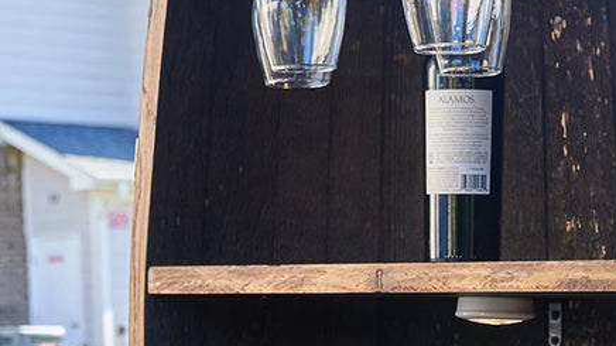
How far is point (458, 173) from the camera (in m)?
1.94
